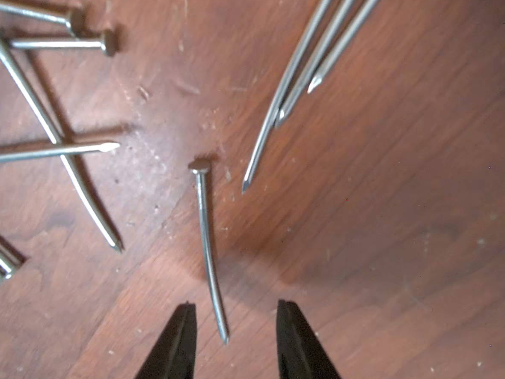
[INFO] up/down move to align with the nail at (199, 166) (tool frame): 45 mm up
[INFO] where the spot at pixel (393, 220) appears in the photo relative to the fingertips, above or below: above
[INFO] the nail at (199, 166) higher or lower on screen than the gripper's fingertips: higher
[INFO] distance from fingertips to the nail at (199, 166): 50 mm
